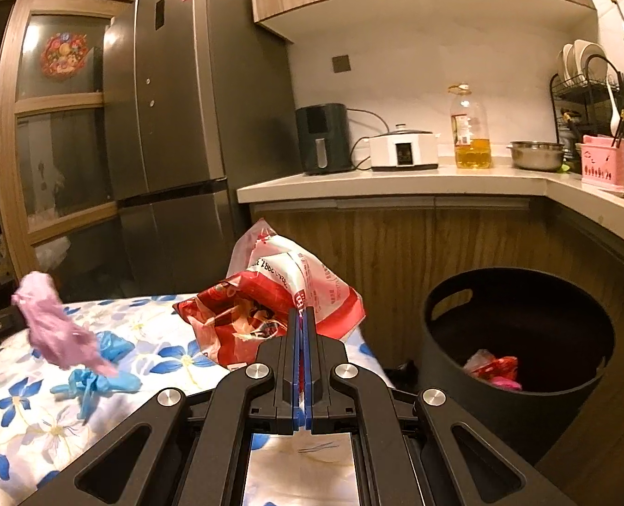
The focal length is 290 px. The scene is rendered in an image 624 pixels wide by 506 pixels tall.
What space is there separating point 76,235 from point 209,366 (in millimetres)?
1252

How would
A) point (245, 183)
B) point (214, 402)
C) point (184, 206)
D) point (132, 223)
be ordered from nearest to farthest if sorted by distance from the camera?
point (214, 402) → point (184, 206) → point (245, 183) → point (132, 223)

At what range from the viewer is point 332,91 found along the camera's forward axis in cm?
122.2

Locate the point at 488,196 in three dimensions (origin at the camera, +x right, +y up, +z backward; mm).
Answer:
(488, 151, -652)

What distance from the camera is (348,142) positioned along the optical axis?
3.710 feet

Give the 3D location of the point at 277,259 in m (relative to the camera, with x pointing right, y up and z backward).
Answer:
(-0.016, -0.003, -0.134)

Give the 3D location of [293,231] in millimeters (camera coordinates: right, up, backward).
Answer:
(-61, 71, -933)

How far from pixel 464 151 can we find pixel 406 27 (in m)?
0.70

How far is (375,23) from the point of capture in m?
0.99

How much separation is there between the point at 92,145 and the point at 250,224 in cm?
100.9

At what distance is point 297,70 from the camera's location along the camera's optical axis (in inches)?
48.89

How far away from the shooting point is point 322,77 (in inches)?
47.76

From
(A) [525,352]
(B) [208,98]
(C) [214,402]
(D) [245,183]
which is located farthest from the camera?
(D) [245,183]

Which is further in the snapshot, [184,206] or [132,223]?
[132,223]

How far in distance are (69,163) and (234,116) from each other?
2.983 ft

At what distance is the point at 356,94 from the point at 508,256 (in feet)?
3.25

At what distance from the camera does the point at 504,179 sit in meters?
0.60

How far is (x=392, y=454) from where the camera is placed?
1.99 inches

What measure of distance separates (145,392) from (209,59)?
96.5cm

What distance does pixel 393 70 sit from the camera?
3.535 feet

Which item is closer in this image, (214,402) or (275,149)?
(214,402)

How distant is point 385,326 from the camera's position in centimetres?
91.6

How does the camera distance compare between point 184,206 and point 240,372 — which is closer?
point 240,372
